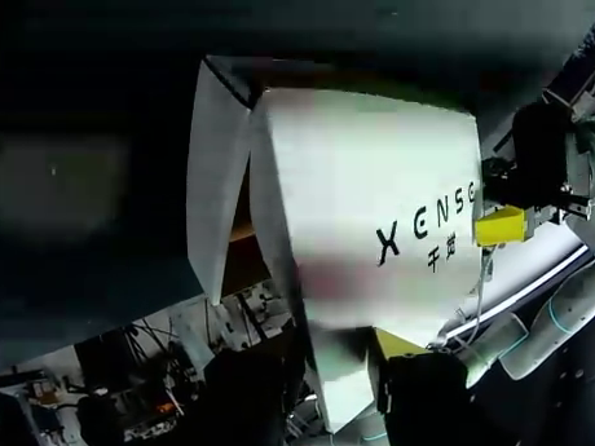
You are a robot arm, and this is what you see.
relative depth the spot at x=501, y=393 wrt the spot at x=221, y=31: 89.4 inches
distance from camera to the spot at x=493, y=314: 158.1 inches
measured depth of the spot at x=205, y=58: 3.4 inches
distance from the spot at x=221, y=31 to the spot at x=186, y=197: 3.5 inches
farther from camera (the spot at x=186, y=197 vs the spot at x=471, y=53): the spot at x=471, y=53
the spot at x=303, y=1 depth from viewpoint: 3.3 inches
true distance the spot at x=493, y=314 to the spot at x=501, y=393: 80.4 inches
